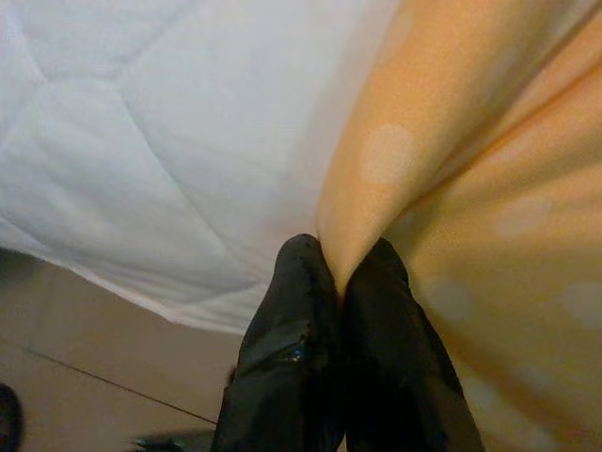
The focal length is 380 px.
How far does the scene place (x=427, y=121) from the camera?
66mm

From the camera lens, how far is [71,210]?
0.479ft

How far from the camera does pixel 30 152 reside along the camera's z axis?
0.13 m

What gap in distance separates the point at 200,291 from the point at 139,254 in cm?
2.7

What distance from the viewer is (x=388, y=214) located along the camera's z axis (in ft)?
0.23

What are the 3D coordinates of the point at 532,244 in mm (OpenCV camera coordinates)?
(50, 5, 81)

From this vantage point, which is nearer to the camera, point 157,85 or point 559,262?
point 559,262

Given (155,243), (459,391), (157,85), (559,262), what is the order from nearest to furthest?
(459,391) < (559,262) < (157,85) < (155,243)

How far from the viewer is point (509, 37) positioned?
6.3 cm

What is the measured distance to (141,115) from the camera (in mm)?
110

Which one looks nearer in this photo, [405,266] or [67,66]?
[405,266]

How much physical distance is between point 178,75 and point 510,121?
0.08 metres

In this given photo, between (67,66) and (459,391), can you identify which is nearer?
(459,391)

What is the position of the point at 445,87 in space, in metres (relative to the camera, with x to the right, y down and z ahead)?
(0.025, -0.023, 0.064)

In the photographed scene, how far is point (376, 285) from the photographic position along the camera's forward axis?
68 millimetres

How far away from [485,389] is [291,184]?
0.242 feet

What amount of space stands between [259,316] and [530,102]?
2.53 inches

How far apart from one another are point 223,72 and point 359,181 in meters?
0.05

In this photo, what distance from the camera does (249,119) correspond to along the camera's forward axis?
0.10 m

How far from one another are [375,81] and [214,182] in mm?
56

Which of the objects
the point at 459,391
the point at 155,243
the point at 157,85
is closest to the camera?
the point at 459,391

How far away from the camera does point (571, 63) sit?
6.9cm

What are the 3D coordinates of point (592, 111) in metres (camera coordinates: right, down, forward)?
(0.054, -0.021, 0.071)
